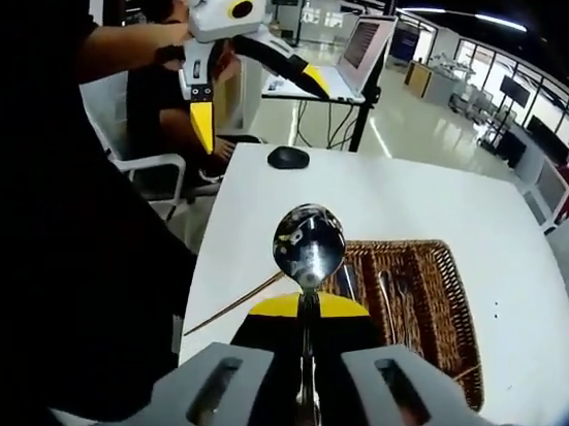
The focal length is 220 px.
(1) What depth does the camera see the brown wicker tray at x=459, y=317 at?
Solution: 25.5 centimeters
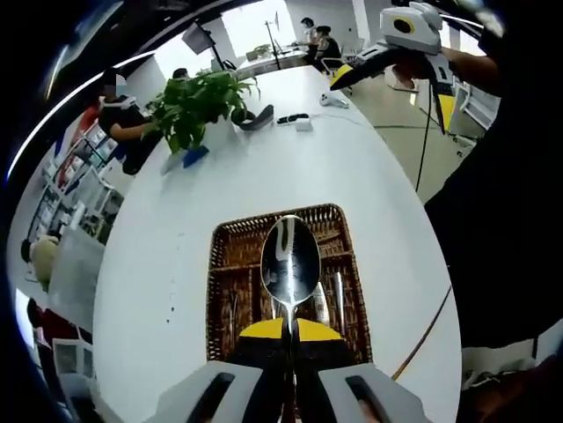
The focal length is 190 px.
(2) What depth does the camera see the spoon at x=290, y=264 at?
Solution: 12.2 centimeters
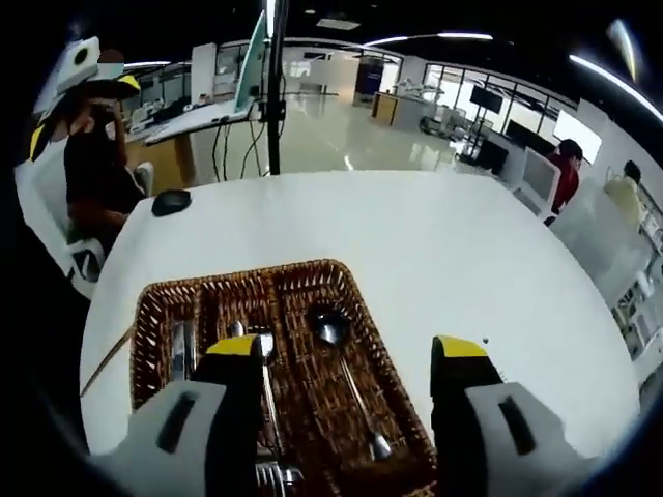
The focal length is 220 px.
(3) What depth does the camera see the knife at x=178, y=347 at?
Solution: 17.4 centimeters
